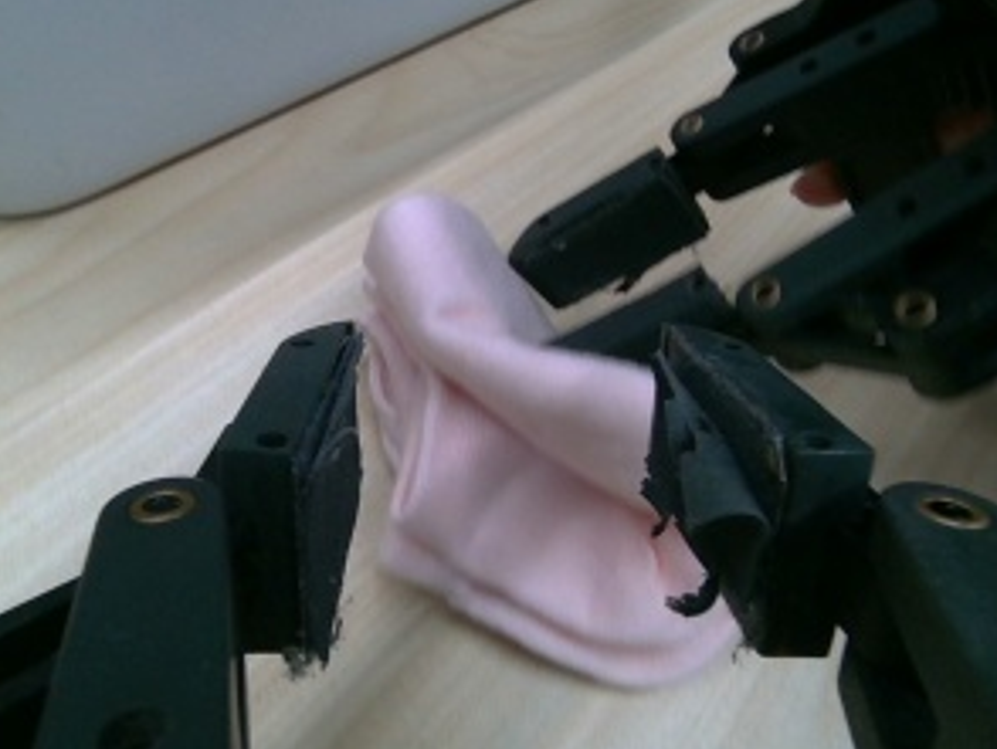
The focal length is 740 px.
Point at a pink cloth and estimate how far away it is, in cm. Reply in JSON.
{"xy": [506, 449], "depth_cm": 14.0}
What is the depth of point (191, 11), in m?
0.165
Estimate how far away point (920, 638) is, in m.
0.056
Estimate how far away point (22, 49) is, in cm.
14.7
